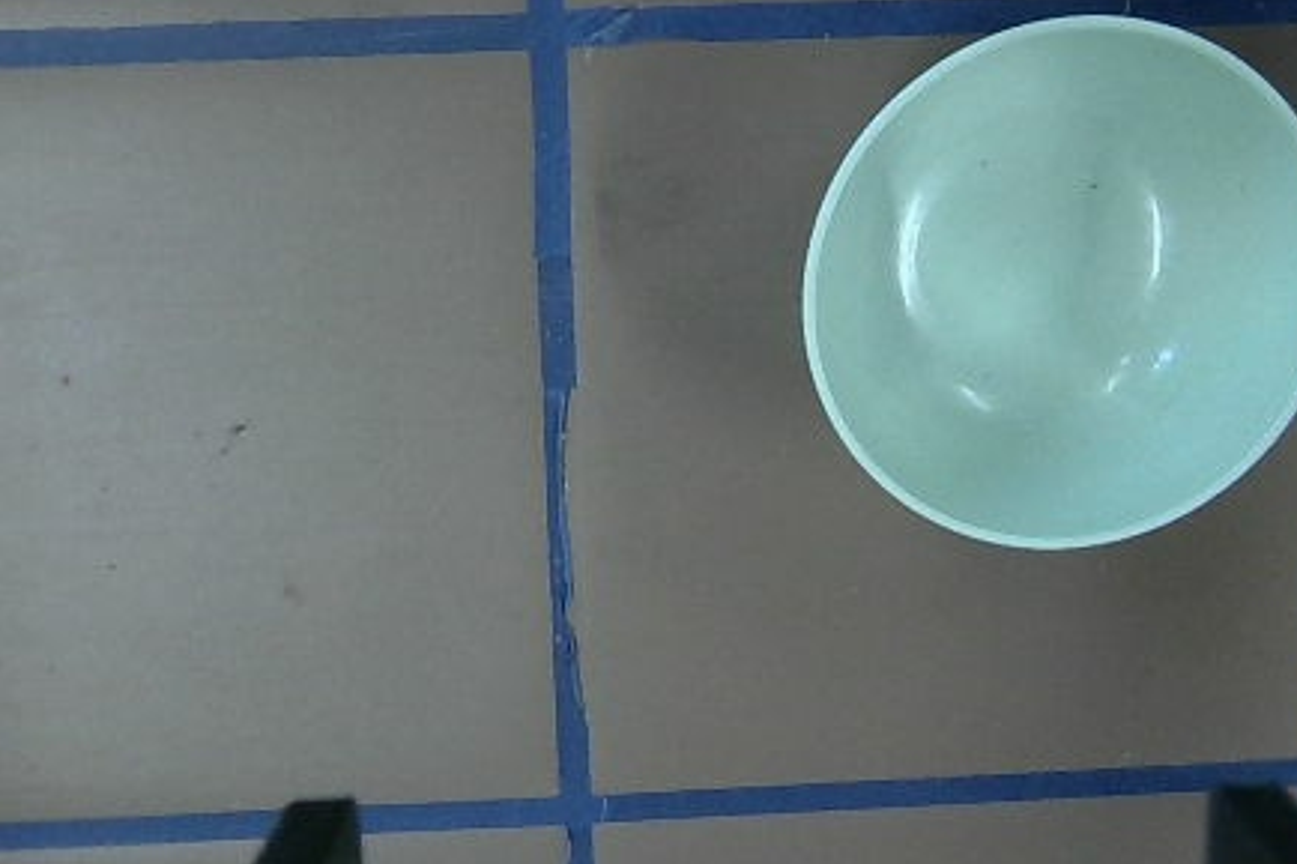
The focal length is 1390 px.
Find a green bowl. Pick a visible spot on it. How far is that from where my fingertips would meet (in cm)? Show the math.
Where the fingertips would meet: at (774, 820), depth: about 16.0 cm
Green bowl: at (1074, 258), depth: about 39.9 cm
Forward = object depth - fingertip depth = 39.9 - 16.0 = 23.9 cm
Right of the fingertips: about 10.4 cm
Down from the fingertips: about -7.5 cm
Straight-line distance = sqrt(forward^2 + right^2 + down^2) = sqrt(23.9^2 + 10.4^2 + (-7.5)^2) = 27.1 cm
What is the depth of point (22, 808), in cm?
43.2
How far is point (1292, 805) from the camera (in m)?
0.138
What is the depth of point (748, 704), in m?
0.433
